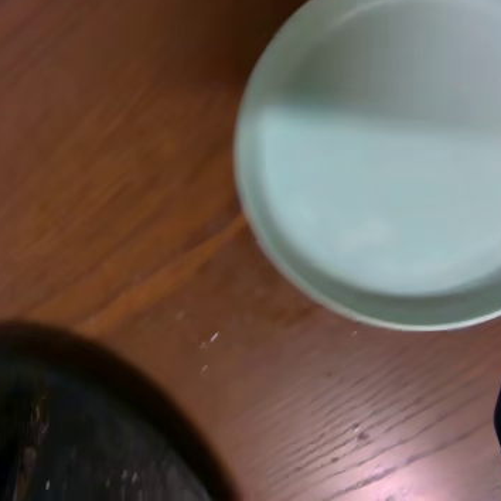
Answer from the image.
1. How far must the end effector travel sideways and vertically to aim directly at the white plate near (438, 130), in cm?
right by 9.5 centimeters, up by 2.4 centimeters
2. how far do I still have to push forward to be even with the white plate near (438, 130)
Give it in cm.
18.1 centimeters
